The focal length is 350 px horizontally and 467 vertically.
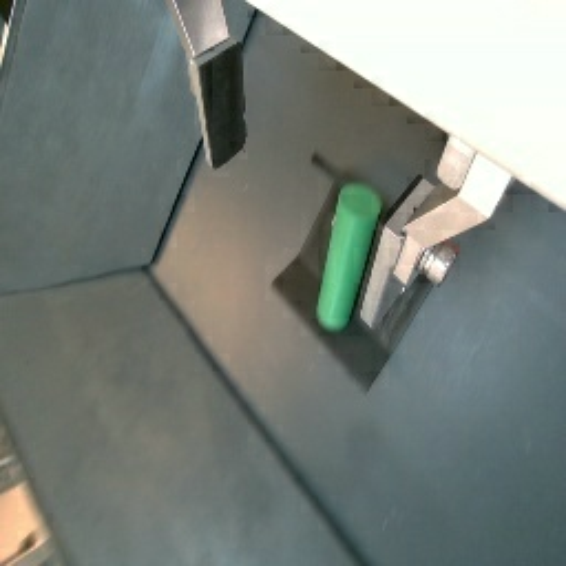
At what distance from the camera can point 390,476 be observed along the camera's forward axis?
1.094ft

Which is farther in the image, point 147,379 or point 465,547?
point 147,379

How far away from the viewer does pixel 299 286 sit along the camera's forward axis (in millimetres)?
347

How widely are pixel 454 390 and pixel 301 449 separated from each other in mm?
163

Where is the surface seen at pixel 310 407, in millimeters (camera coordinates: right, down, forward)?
(36, 101, 370)

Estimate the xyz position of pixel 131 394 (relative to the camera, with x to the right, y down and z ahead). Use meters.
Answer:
(-0.170, 0.098, 0.401)

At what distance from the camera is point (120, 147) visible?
1.338 feet

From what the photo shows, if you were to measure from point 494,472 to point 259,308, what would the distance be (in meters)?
0.251

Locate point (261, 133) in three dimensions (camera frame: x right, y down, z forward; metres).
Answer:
(-0.017, -0.126, 0.389)

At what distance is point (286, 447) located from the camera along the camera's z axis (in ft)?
1.263

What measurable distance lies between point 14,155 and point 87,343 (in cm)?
18.2

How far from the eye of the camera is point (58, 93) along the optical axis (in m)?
0.379

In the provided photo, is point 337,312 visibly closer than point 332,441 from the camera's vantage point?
Yes

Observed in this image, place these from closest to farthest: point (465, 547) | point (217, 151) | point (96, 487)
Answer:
point (217, 151) → point (465, 547) → point (96, 487)

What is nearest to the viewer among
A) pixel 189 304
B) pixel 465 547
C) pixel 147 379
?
pixel 465 547

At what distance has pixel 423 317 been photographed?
0.316m

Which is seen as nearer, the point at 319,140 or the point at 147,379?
the point at 319,140

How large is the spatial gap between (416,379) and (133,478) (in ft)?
0.983

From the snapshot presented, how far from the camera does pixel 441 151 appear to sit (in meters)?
0.306

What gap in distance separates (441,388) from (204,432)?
24.9 cm

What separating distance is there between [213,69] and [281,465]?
1.072 ft

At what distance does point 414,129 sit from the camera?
0.316 meters

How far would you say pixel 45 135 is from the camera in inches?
15.38
